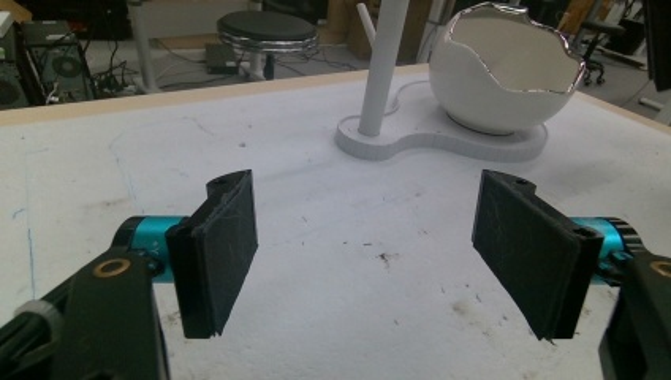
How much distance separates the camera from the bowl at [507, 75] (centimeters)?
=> Around 37.1 cm.
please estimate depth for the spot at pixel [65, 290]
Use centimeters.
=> Approximately 6.4 cm.
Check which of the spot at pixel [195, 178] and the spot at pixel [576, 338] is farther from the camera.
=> The spot at pixel [195, 178] is further.
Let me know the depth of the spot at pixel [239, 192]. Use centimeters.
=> Roughly 9.0 cm from the viewpoint.
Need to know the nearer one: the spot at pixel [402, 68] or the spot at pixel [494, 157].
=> It's the spot at pixel [494, 157].
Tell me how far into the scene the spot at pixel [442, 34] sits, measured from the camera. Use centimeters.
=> The camera is 33.0 cm from the spot at pixel [442, 34].
